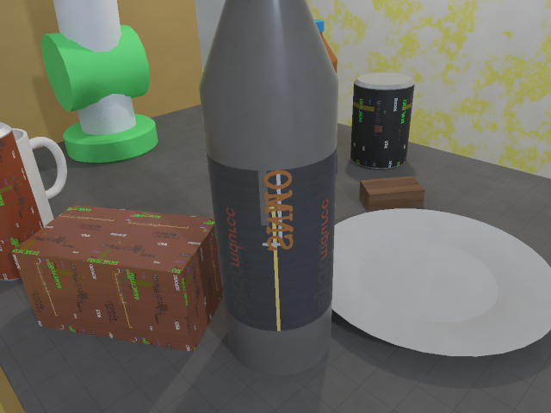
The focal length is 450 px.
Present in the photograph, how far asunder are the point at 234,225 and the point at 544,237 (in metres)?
0.34

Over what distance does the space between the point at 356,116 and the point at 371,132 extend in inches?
1.14

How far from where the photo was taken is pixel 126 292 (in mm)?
309

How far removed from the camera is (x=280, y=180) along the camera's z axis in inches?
9.18

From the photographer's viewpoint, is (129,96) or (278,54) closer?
(278,54)

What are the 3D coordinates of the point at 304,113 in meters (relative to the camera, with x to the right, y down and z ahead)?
(0.014, -0.046, 0.220)

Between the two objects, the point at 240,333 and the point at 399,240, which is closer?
the point at 240,333

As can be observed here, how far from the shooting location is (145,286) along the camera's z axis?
11.90 inches

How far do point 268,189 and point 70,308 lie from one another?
0.20 metres

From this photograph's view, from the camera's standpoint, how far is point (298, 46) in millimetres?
215

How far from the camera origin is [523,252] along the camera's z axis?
39.2 centimetres

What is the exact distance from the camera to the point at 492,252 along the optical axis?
0.40 metres

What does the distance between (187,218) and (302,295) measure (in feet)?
0.40

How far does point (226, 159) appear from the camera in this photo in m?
0.24

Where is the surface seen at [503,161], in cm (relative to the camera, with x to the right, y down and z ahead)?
(40.7, -8.1, 80.6)

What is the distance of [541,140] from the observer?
74.8cm

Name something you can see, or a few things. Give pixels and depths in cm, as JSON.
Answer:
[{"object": "box", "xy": [124, 274], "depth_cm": 30.2}, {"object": "plate", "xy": [439, 282], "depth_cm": 37.5}, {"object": "can", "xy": [381, 120], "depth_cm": 54.9}, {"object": "block", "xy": [392, 193], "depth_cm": 48.6}]

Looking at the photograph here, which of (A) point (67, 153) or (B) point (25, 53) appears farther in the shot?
(B) point (25, 53)
